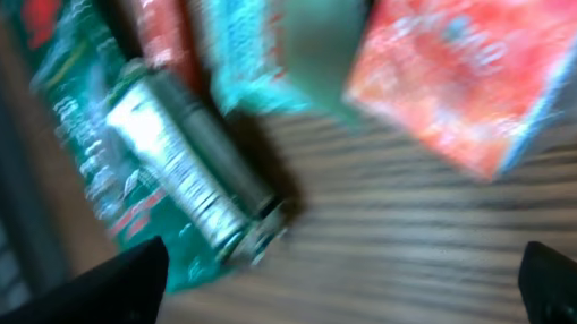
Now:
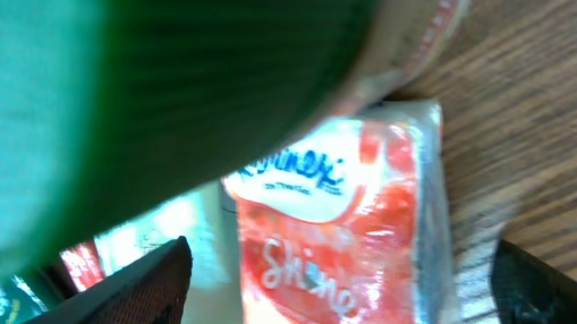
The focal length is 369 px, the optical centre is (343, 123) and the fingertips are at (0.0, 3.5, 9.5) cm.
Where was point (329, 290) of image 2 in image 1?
[474, 42]
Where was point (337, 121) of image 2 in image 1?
out of view
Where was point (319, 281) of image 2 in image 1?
[463, 34]
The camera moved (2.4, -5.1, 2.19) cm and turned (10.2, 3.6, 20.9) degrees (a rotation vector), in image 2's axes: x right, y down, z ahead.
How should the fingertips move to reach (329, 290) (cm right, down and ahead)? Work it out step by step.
Same point in image 1: (474, 42)
Lens distortion: small
Without the rotation = (474, 42) rotated by (-10.2, -3.6, -20.9) degrees = (421, 73)
Disparity in y = 73 - 290 = -217 px
Pixels from centre = 73 - 123 = -50 px
Depth = (focal length · move down - pixels from centre · move ahead) / disparity = (369 · (-5.1) - (-50) · 2.19) / (-217) = (-1881.9 - (-109.5)) / (-217) = -1772.4 / (-217) = 8.2 cm
Right of the camera = (x - centre x) · depth / focal length = (329 - 343) · 8.2 / 369 = -0.3 cm
Down from the camera = (y - centre y) · depth / focal length = (290 - 123) · 8.2 / 369 = 3.7 cm
From the fingertips = (right, down, depth) - fingertips = (-0.3, 3.7, 8.2) - (0.0, 3.5, 9.5) = (-0.3, 0.2, -1.3) cm
Between the fingers? yes
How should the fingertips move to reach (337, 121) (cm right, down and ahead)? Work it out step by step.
Same point in image 1: out of view, so can't triangulate
Depth ≈ 8.0 cm
Right of the camera = (x - centre x) · depth / focal length = (337 - 343) · 8.0 / 369 = -0.1 cm
Down from the camera = (y - centre y) · depth / focal length = (121 - 123) · 8.0 / 369 = 0.0 cm
From the fingertips = (right, down, depth) - fingertips = (-0.1, 0.0, 8.0) - (0.0, 3.5, 9.5) = (-0.1, -3.5, -1.5) cm
Between the fingers? no
